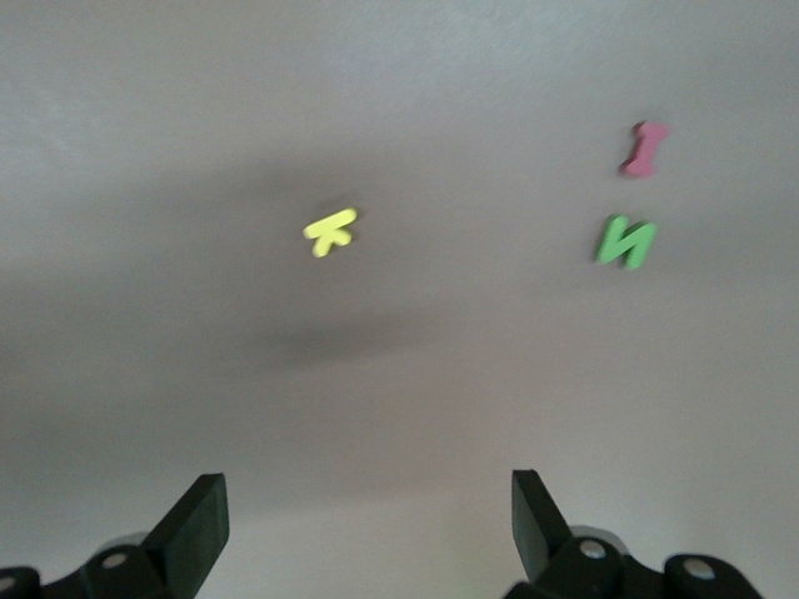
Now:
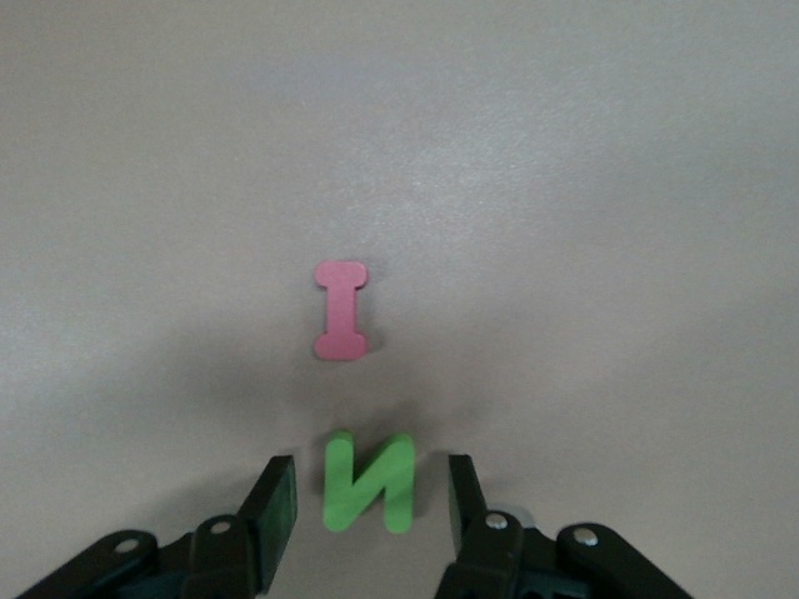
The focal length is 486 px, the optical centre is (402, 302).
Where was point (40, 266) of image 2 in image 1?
[492, 92]
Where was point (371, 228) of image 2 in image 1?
[673, 104]
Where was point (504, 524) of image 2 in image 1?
on the gripper
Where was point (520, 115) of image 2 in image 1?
[780, 50]
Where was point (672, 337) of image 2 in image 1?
out of view
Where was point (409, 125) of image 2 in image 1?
[716, 46]
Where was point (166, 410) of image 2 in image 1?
[535, 185]
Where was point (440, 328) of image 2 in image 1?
[687, 167]
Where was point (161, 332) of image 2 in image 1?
[545, 142]
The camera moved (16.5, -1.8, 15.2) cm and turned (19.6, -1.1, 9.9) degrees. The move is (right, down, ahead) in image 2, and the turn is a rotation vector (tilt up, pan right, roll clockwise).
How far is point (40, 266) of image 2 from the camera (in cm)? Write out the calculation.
Match in image 1: (492, 92)
Lens distortion: small
Without the rotation = (492, 92) rotated by (-19.6, 1.1, -9.9) degrees = (473, 257)
Parallax in x = 473 - 40 = 433 px
Pixels from centre = 473 - 402 = 71 px
Depth = (focal length · move right - pixels from centre · move ahead) / parallax = (486 · 16.5 - 71 · 15.2) / 433 = (8019 - 1079.2) / 433 = 6939.8 / 433 = 16.0 cm
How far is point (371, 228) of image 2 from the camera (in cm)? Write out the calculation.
Match in image 1: (673, 104)
Lens distortion: small
Without the rotation = (673, 104) rotated by (-19.6, 1.1, -9.9) degrees = (639, 239)
Parallax in x = 639 - 371 = 268 px
Pixels from centre = 639 - 402 = 237 px
Depth = (focal length · move right - pixels from centre · move ahead) / parallax = (486 · 16.5 - 237 · 15.2) / 268 = (8019 - 3602.4) / 268 = 4416.6 / 268 = 16.5 cm
